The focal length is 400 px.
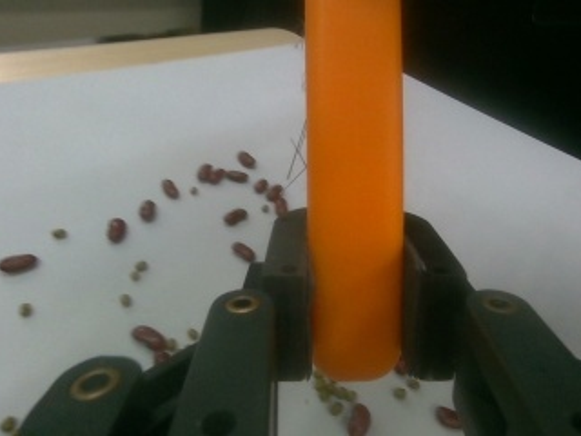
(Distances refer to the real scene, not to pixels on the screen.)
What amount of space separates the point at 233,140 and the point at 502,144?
27.3 cm

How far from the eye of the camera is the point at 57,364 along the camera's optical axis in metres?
0.16

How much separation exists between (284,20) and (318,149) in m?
1.23

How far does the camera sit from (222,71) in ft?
1.29

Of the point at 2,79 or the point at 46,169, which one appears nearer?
the point at 46,169

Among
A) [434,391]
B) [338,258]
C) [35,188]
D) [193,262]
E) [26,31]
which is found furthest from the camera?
[26,31]

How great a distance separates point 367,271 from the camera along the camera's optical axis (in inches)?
3.23

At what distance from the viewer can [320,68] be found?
0.08 metres

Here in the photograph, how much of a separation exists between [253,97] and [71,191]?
0.609 ft

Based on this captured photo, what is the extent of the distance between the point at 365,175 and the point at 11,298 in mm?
176

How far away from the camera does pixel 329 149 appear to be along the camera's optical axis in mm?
81

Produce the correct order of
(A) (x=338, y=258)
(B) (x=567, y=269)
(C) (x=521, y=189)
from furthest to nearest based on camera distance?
1. (C) (x=521, y=189)
2. (B) (x=567, y=269)
3. (A) (x=338, y=258)

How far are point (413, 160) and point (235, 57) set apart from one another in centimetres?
22.6

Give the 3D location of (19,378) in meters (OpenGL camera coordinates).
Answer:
(-0.104, -0.062, -0.156)

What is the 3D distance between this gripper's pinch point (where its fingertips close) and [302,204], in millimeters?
151

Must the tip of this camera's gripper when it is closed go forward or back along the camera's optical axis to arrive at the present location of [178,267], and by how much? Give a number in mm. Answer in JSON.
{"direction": "forward", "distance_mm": 95}

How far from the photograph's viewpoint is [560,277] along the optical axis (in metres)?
0.25

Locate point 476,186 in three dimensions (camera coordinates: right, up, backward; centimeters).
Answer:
(15.6, 2.7, -32.1)

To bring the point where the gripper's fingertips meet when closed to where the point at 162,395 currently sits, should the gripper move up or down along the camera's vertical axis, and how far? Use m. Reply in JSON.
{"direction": "down", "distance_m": 0.021}

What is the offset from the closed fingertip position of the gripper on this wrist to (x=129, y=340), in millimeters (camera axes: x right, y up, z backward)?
(-85, -46, -62)

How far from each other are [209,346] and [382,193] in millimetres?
45

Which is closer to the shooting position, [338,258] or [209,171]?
[338,258]

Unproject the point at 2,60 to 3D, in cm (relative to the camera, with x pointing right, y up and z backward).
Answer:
(-26.2, 14.3, -37.0)

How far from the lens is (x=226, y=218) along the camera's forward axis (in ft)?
0.78

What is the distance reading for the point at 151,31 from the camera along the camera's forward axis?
142.5cm

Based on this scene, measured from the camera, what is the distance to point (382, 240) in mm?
82

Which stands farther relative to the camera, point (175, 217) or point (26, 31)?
point (26, 31)
